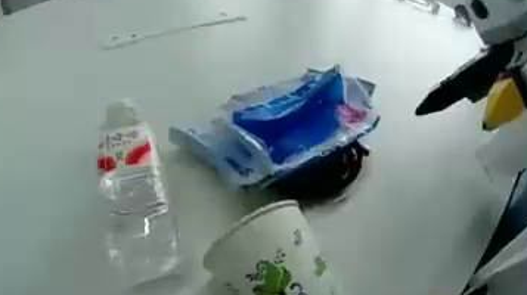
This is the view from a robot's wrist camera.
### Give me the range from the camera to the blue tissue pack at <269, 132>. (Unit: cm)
25.5 cm

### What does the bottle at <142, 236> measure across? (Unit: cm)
4.4 cm

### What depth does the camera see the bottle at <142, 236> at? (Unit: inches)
8.2 in

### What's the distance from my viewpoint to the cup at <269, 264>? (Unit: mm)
167 mm

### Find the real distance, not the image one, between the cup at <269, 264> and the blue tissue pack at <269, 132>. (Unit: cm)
12.6 cm

